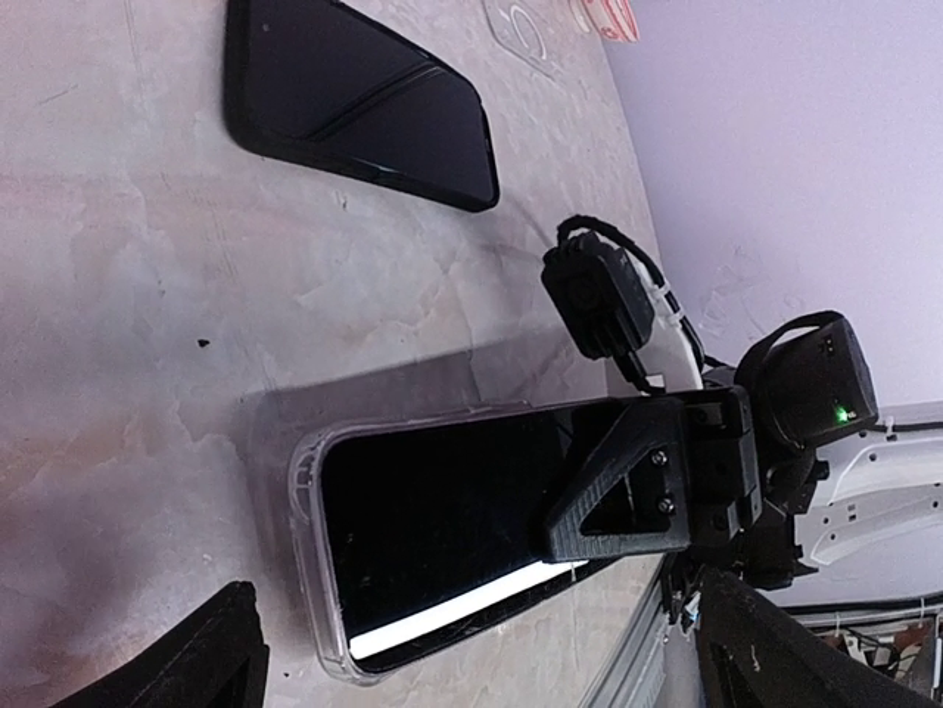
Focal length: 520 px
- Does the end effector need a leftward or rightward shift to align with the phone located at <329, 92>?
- Left, that's it.
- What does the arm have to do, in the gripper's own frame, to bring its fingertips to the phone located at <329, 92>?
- Go 5.1 cm to the left, 9.8 cm up and 12.3 cm forward.
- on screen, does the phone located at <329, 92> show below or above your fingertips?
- The phone located at <329, 92> appears above the fingertips in the photo.
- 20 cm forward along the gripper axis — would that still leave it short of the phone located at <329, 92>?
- No
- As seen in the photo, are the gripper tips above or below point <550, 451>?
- The gripper tips appear below point <550, 451> in the photo.
